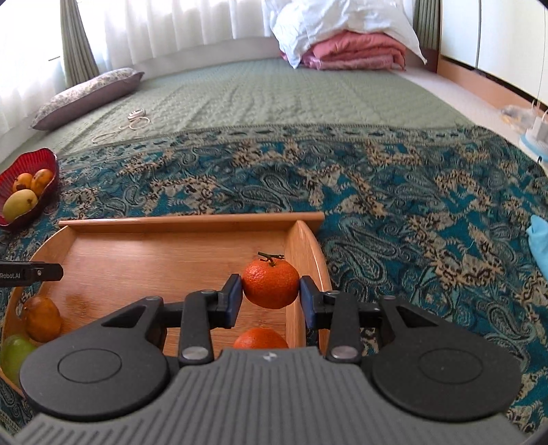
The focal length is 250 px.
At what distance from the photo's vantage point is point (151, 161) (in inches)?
17.44

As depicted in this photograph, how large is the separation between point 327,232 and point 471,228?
0.653 ft

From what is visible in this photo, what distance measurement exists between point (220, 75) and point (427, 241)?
1.14 m

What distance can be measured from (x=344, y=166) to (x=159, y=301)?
14.04 inches

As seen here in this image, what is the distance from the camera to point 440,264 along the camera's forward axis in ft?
0.77

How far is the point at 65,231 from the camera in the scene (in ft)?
0.93

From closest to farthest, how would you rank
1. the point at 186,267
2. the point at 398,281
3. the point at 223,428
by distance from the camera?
the point at 223,428
the point at 398,281
the point at 186,267

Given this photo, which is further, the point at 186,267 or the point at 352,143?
the point at 352,143

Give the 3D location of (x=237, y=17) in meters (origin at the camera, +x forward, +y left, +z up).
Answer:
(1.125, 0.190, 1.160)

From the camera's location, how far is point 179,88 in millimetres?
941

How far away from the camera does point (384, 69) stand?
40.52 inches

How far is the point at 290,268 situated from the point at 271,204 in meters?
0.19

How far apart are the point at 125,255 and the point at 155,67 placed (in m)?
1.56

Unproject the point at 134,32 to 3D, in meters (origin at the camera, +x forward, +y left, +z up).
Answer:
(1.112, 0.853, 1.175)

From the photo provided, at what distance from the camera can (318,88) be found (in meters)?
0.76

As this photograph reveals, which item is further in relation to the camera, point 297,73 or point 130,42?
point 130,42

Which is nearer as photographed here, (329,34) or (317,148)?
(317,148)

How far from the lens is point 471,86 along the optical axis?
2.788ft

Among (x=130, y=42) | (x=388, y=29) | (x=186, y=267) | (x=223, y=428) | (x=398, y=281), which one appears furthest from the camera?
(x=130, y=42)

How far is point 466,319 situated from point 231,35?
5.320 ft

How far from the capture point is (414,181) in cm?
34.1

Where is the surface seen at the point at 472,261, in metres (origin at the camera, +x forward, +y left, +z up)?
(0.226, -0.235, -0.049)

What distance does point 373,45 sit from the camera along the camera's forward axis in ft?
2.99
